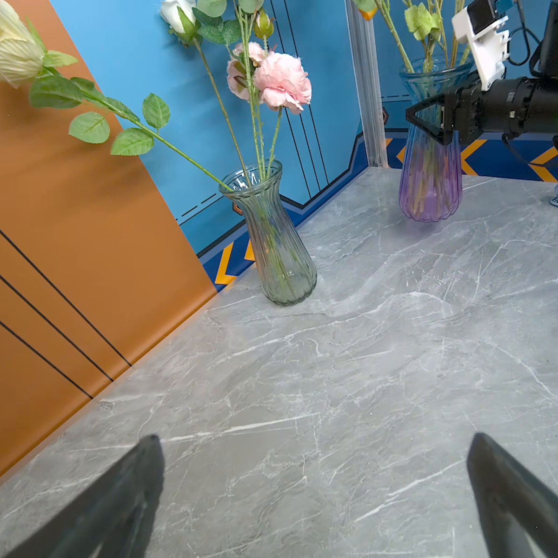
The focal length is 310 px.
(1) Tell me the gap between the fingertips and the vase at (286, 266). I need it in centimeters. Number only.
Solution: 44.0
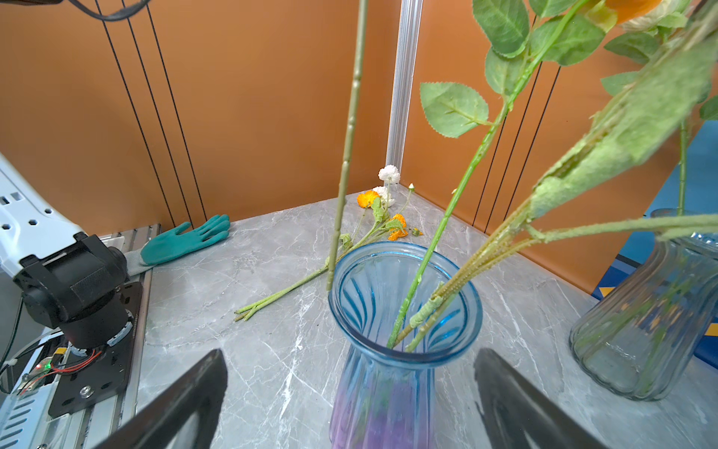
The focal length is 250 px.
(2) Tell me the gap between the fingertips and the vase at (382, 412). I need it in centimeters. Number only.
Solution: 12.2
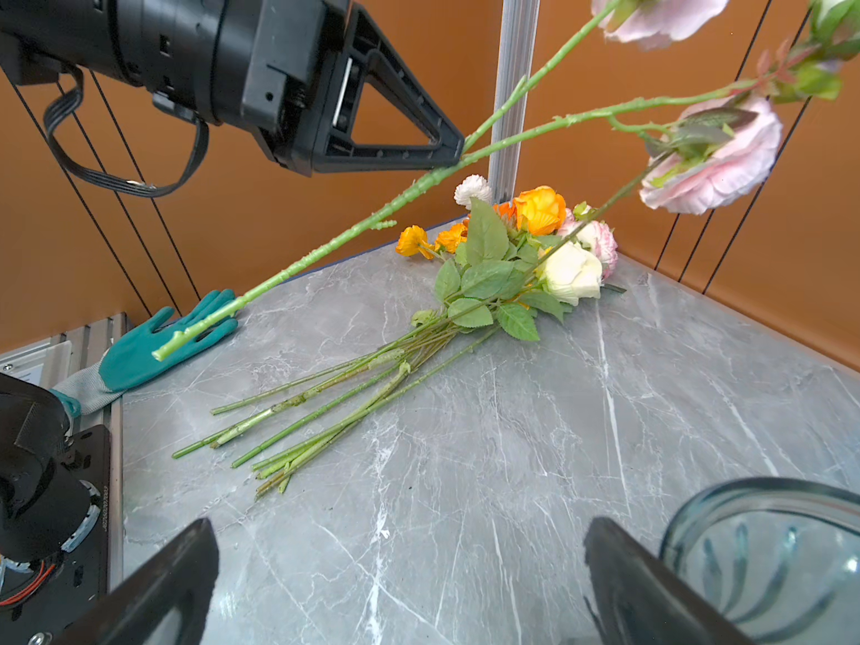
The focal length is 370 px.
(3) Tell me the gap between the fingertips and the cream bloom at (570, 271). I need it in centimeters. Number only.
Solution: 40.2
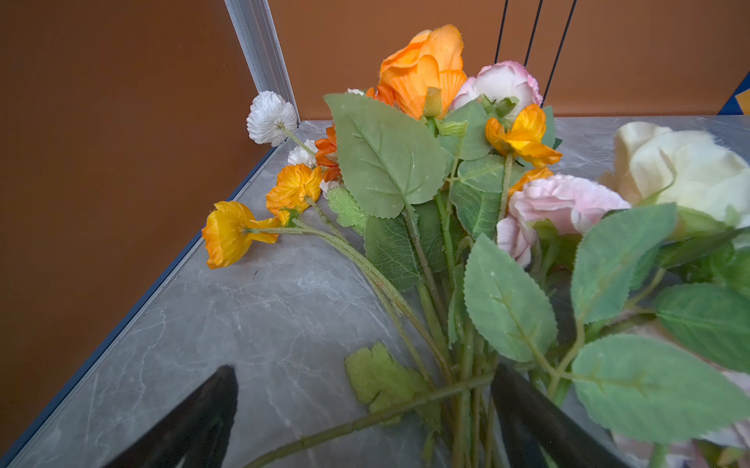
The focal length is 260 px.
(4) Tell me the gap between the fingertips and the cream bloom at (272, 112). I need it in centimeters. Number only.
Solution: 27.9
